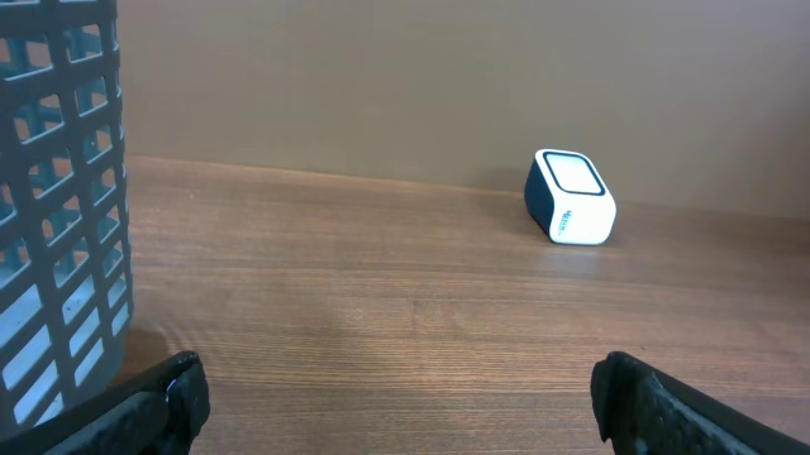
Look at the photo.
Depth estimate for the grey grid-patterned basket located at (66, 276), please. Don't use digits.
eight inches
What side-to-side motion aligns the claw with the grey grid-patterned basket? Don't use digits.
seven inches left
